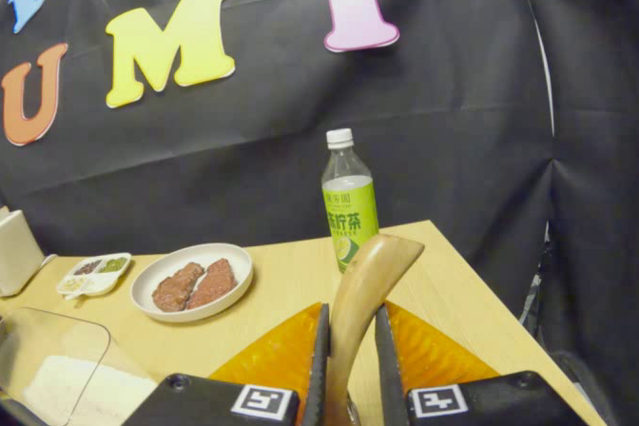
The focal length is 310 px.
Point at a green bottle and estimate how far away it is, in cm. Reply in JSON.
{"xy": [349, 198], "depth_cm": 35.4}
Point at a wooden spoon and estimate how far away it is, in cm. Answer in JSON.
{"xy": [387, 255], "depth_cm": 12.9}
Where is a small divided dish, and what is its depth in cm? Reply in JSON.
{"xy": [104, 264], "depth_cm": 44.9}
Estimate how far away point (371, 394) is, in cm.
20.2
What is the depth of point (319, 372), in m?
0.085
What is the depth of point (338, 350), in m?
0.118
